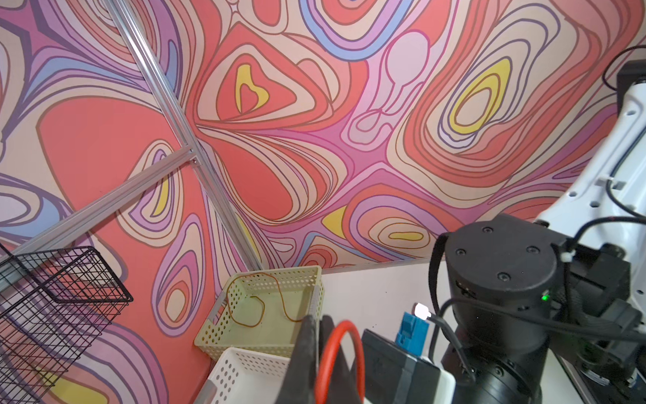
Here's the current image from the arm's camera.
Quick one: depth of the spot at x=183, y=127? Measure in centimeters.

64.6 cm.

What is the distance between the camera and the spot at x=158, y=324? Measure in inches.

21.5 in.

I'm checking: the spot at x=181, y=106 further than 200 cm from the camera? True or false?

False.

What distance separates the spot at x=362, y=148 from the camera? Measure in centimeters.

62.1 cm.

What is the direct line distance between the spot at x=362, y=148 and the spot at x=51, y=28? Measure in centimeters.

65.2 cm.

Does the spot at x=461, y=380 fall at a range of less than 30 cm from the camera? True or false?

True.

